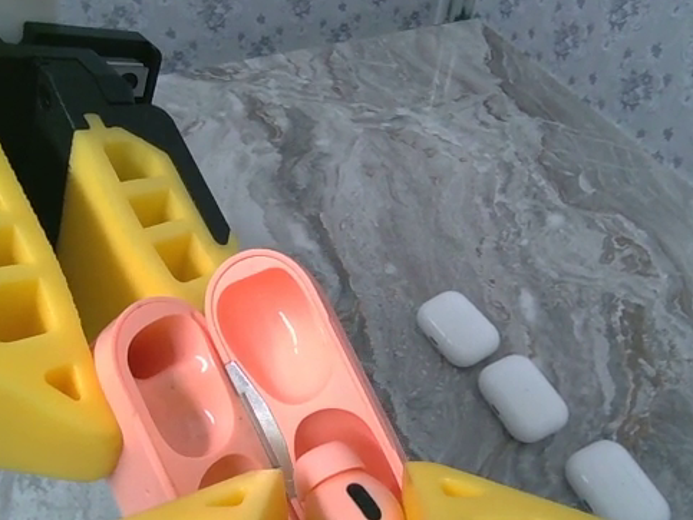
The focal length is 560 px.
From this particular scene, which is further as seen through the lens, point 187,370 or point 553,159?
point 553,159

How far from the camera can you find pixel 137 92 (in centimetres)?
15.6

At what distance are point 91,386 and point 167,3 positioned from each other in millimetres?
661

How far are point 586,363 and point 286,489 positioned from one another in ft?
1.235

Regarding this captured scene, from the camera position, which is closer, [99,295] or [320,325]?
[320,325]

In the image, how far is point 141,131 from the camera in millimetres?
133

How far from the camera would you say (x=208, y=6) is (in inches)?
26.64

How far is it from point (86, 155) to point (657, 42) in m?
0.630

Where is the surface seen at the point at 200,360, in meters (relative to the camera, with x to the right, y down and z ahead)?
(-0.027, 0.018, 0.101)

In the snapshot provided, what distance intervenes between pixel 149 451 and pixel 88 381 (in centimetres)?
1.8

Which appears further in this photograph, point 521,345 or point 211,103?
point 211,103

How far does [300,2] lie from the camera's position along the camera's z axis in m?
0.726

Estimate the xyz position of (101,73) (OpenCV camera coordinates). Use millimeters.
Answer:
(-61, -46, 139)

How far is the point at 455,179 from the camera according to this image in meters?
0.549

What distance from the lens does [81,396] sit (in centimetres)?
9.6

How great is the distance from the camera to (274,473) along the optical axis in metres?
0.086

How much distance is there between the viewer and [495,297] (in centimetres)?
45.4

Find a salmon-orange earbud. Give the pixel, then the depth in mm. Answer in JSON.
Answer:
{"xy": [349, 509], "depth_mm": 86}
